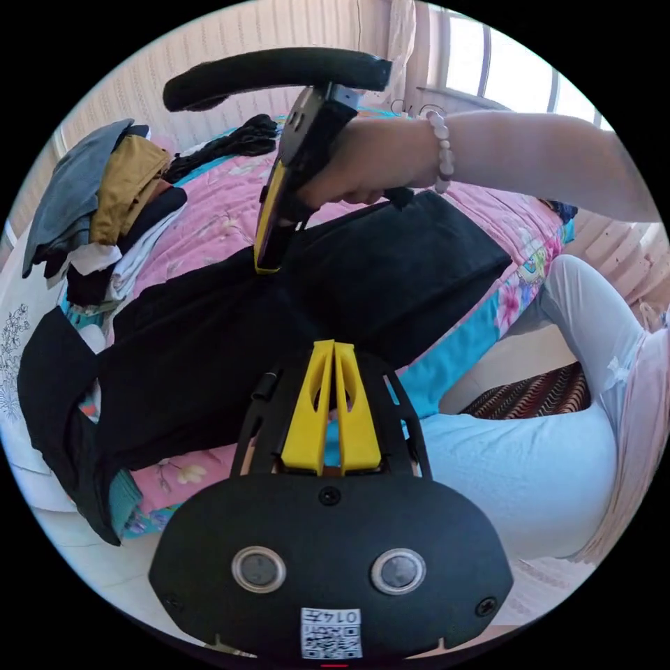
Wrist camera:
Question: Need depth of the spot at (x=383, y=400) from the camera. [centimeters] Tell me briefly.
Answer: Estimated at 8.2 centimetres.

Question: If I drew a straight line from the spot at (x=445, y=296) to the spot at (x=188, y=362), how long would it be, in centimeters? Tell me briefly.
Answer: About 27.5 centimetres apart.

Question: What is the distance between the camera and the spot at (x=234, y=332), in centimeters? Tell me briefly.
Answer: Looks like 17.5 centimetres.

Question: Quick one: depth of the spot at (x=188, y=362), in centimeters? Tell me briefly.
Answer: About 16.4 centimetres.

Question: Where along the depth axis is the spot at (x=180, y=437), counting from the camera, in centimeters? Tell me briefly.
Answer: Estimated at 14.3 centimetres.

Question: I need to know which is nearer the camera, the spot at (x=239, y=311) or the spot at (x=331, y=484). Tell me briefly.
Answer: Looks like the spot at (x=331, y=484).

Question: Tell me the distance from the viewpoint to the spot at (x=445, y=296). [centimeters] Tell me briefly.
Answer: 18.8 centimetres or so.

